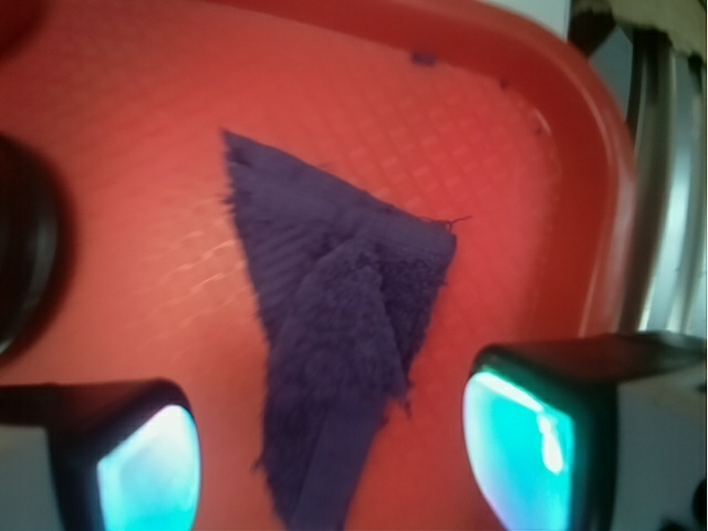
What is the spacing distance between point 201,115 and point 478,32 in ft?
0.335

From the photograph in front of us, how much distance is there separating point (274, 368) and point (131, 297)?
0.056 meters

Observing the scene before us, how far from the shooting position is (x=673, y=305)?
0.112 m

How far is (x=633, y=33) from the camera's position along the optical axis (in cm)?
13.4

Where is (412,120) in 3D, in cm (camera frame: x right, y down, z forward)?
(2.7, -5.4, 13.0)

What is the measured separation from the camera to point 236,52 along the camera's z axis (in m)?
0.132

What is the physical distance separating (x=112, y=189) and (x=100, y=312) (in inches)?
1.72

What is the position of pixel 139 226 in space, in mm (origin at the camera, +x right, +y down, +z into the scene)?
(-69, -16, 125)

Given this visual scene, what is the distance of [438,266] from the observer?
0.123 m

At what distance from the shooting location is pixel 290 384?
11.8 centimetres

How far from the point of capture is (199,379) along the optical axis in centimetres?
12.1

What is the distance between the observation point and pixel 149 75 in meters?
0.130

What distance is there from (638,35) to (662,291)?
0.357ft

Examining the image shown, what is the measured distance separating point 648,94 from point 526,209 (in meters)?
0.072

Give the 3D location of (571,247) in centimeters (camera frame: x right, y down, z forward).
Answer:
(8.0, -0.8, 12.1)

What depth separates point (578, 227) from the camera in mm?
121

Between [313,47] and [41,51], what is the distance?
0.110 metres

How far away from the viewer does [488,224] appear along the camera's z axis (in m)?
0.127
